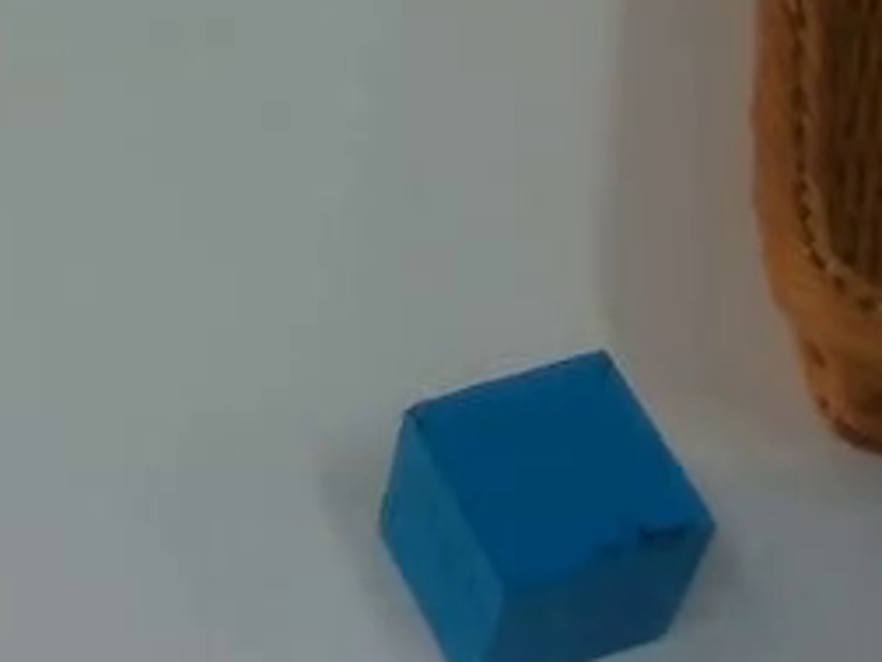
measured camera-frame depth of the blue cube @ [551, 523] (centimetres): 44.3
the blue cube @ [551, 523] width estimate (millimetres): 69
